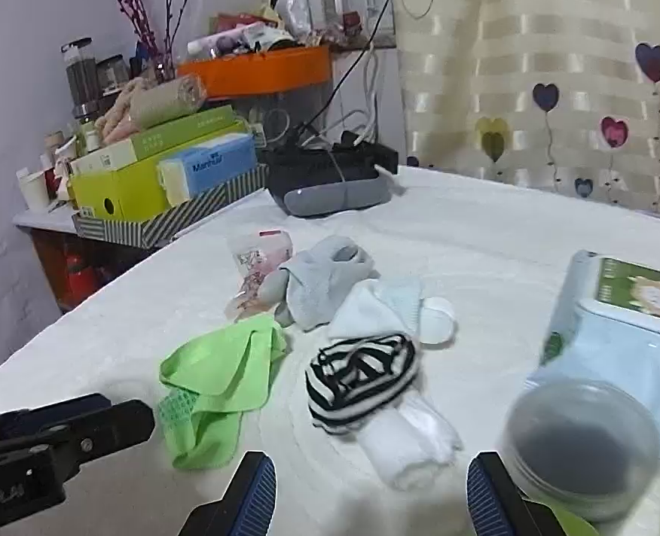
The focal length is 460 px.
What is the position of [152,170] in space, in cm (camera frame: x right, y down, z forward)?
(-25.2, -14.6, 62.1)

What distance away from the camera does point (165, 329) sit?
372 millimetres

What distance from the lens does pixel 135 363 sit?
0.334 m

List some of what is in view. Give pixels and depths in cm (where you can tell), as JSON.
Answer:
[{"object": "small pink packet", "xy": [261, 257], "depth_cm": 35.6}, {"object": "black headset", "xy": [333, 181], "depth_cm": 52.7}, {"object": "clear lid", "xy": [584, 448]}, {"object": "rolled white sock", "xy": [412, 440], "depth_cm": 21.2}, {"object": "grey sock", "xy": [316, 278], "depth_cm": 33.0}, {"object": "black-and-white striped sock", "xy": [362, 373], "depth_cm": 22.9}]

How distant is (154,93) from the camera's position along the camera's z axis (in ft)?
2.360

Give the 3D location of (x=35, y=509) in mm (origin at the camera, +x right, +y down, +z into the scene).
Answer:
(-92, 67, 106)

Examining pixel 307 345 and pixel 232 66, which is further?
pixel 232 66

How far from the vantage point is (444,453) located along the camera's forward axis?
8.11 inches

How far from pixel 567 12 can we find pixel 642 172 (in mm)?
282

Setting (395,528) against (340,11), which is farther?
(340,11)

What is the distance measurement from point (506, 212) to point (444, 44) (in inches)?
12.02

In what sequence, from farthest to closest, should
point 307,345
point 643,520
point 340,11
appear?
point 340,11 → point 307,345 → point 643,520

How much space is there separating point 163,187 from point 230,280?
0.286 m

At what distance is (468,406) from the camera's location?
0.255 metres

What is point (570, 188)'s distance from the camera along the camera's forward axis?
0.667m

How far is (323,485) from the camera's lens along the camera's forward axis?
219 millimetres

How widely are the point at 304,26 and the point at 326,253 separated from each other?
0.689 metres

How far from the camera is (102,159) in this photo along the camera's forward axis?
587 millimetres
